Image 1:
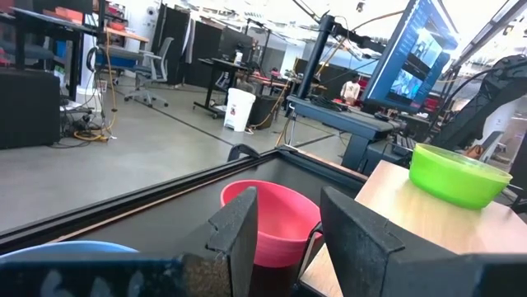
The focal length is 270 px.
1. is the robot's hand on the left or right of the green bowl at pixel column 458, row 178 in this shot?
left
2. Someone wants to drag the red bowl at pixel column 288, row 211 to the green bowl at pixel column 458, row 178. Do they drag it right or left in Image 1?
right
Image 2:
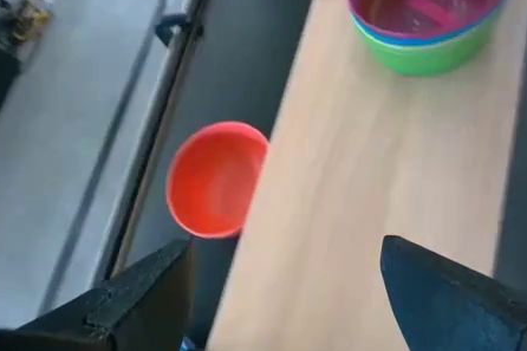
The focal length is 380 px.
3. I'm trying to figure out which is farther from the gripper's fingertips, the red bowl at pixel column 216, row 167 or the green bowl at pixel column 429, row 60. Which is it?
the red bowl
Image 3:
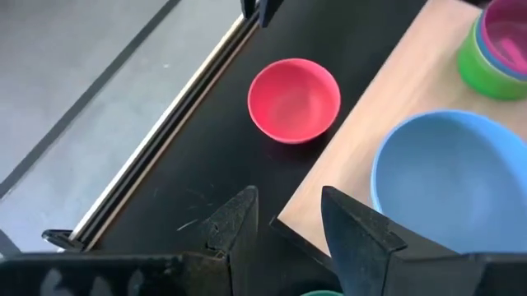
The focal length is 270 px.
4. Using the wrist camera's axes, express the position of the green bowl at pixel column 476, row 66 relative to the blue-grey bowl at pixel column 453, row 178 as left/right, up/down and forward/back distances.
4.3 cm right, 12.9 cm up, 2.2 cm forward
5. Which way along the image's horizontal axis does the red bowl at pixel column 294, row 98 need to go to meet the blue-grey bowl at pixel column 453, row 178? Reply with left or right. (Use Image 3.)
right
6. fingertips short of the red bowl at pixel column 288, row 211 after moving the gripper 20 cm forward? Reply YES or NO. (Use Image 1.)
YES
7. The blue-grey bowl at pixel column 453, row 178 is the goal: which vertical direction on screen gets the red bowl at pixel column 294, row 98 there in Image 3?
down
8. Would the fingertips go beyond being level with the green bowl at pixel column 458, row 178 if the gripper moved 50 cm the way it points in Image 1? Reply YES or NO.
YES
